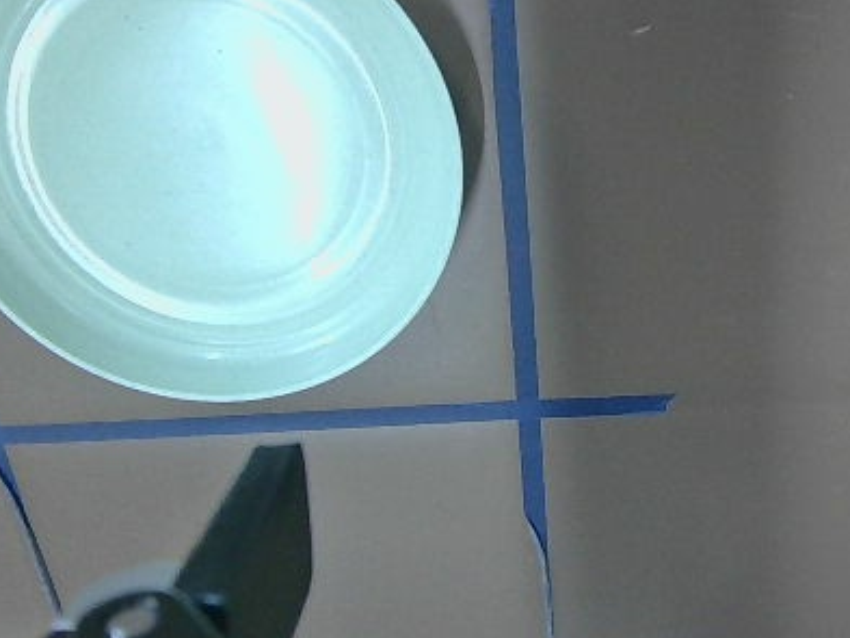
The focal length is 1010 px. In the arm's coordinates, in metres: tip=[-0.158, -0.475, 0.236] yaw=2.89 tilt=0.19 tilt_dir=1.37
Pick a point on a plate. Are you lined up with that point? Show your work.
Plate: pixel (184, 135)
Spot straight below the gripper: (572, 80)
Offset right in the picture ~ -0.146 m
Offset up in the picture ~ -0.017 m
Picture right, in the arm's axes = (cos(yaw), sin(yaw)) = (cos(2.89), sin(2.89)) = (-0.969, 0.249)
Picture up, in the arm's axes = (-sin(yaw), cos(yaw)) = (-0.249, -0.969)
Move = offset right * picture right + offset up * picture up = -0.146 * (-0.969, 0.249) + (-0.017) * (-0.249, -0.969) = (0.146, -0.020) m
New position = tip + move = (-0.158, -0.475) + (0.146, -0.020) = (-0.012, -0.495) m
Length of the move = sqrt(0.146**2 + (-0.020)**2) = 0.147 m
Lined up (within 0.02 m)? 0.147 >= 0.02, so no
